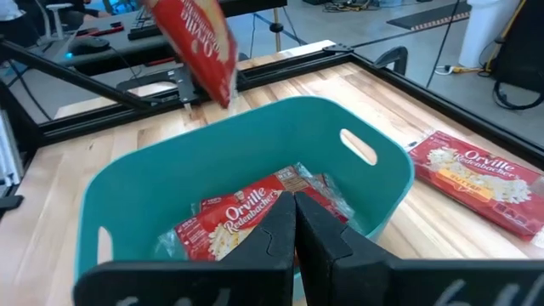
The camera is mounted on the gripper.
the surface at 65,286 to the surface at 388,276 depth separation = 26.9 centimetres
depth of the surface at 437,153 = 38.3 centimetres
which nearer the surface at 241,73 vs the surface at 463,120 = the surface at 463,120
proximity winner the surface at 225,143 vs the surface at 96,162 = the surface at 225,143
